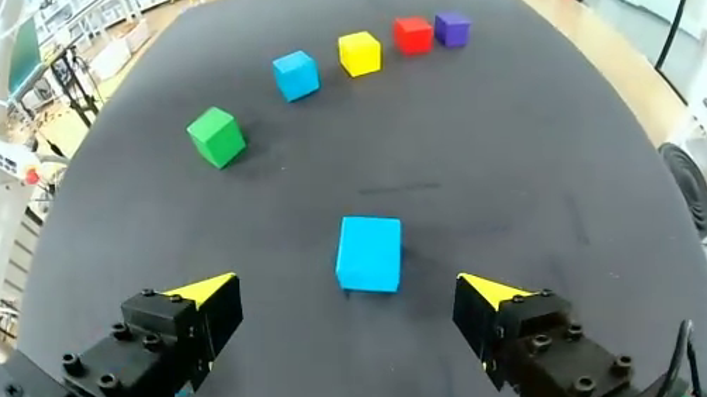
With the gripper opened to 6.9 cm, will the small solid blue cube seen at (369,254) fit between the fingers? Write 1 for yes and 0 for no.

1

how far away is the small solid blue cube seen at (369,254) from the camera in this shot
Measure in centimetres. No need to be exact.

14 cm

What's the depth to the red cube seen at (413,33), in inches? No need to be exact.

11 in

